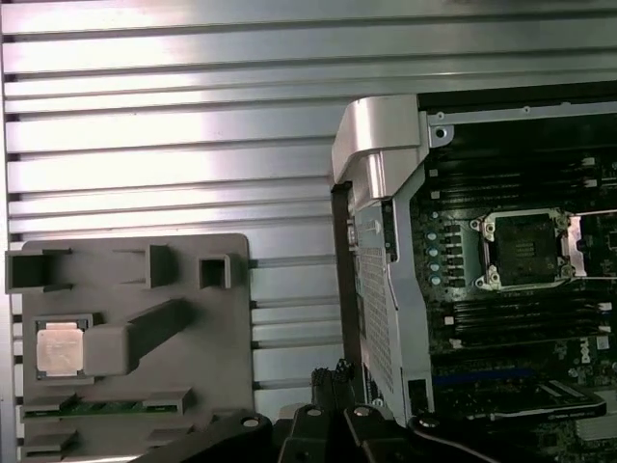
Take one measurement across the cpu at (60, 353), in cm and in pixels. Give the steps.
True size ≈ 5.0 cm
Edge pixels: (60, 322), (60, 376)
Size in pixels = 376 - 322 = 54 px
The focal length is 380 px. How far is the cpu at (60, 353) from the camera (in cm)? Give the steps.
Distance from the camera = focal length * true size / size in pixels = 380 * 5.0 / 54 = 35.2 cm
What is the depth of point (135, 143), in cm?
37.7
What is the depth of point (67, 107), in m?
0.38
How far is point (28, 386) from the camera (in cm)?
36.3
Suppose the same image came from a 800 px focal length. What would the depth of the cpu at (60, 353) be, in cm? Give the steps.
Distance from the camera = focal length * true size / size in pixels = 800 * 5.0 / 54 = 74.1 cm
